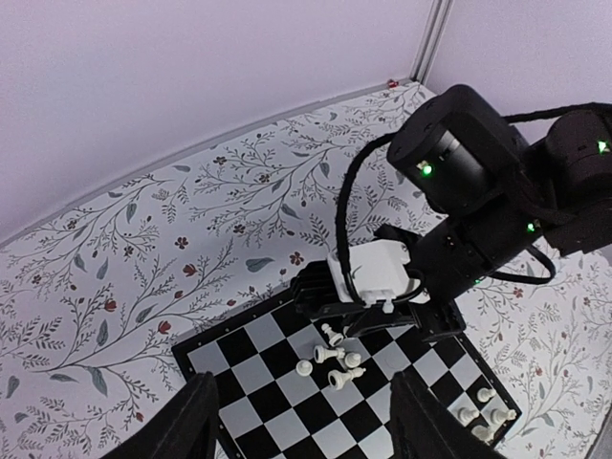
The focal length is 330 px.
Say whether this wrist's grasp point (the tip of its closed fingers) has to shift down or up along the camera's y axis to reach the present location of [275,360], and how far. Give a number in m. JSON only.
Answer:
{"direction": "down", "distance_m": 0.080}

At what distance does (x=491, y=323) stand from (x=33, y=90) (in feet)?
2.08

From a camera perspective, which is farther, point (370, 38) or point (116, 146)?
point (370, 38)

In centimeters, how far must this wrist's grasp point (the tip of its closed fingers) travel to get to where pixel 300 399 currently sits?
21.8

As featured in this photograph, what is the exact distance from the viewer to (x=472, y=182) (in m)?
0.17

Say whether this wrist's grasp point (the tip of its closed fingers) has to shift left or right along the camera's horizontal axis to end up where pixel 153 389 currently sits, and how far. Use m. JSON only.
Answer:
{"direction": "left", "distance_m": 0.153}

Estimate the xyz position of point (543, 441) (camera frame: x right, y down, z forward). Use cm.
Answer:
(29.7, 26.7, 26.4)

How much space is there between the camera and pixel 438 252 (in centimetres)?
22.4

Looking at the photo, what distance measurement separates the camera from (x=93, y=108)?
1.149 feet

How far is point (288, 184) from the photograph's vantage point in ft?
1.48

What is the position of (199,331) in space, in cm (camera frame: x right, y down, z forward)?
(-11.1, 11.3, 32.3)

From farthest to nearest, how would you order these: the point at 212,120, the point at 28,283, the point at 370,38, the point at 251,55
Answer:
the point at 370,38 → the point at 212,120 → the point at 251,55 → the point at 28,283

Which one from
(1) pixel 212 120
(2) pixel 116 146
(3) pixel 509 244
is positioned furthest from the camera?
(1) pixel 212 120

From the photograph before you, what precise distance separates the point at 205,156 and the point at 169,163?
0.06m

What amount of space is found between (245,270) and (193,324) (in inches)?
3.41

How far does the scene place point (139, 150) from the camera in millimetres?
445

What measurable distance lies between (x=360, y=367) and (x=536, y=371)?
0.25 m

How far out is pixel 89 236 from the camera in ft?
1.22

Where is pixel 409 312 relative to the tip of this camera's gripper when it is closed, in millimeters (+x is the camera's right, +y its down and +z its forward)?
(81, 15, 140)

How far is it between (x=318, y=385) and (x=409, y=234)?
166mm

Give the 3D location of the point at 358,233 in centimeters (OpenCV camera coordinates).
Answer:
(7.0, 1.1, 41.4)

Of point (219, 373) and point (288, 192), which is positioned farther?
point (288, 192)

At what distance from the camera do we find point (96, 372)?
27.9 cm

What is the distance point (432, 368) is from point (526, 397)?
0.15 metres

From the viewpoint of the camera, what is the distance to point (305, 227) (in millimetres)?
413

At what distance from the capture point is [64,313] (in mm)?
309

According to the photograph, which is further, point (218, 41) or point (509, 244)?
point (218, 41)
